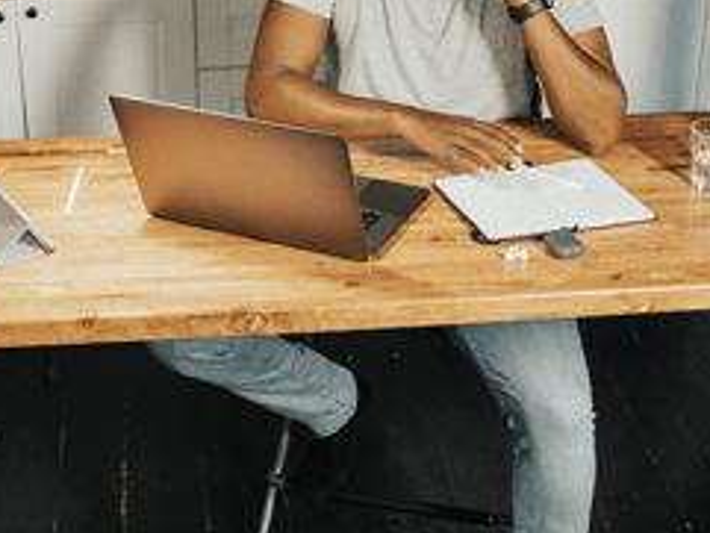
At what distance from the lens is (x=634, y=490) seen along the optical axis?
102 inches

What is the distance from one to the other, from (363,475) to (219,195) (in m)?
1.01

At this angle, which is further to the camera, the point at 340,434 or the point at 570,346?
the point at 340,434

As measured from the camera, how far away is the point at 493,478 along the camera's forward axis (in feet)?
8.58

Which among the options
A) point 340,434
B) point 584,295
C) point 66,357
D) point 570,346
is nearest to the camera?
point 584,295

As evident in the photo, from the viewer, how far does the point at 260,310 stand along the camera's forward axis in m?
1.64

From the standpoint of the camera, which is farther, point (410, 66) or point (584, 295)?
point (410, 66)

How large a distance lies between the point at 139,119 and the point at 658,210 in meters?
0.73

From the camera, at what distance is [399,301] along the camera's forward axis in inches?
65.1

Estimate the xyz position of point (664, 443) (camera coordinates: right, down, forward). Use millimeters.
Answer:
(616, 351, 2721)

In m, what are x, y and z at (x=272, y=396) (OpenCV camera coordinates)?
(-0.14, 0.22, 2.25)

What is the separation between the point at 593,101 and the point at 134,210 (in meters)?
0.71

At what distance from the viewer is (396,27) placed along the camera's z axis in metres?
2.29

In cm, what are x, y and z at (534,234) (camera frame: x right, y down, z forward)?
(24, -4, 179)

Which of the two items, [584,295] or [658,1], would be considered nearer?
[584,295]

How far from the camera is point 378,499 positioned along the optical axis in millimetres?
2405

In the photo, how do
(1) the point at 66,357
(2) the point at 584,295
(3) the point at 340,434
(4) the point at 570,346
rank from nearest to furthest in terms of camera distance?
(2) the point at 584,295 → (4) the point at 570,346 → (3) the point at 340,434 → (1) the point at 66,357

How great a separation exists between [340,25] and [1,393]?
116 cm

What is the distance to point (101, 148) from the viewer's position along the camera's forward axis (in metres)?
2.08

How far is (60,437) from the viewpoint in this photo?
8.96ft

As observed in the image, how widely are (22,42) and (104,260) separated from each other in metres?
1.45

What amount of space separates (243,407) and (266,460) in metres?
0.19

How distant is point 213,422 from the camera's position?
277 centimetres
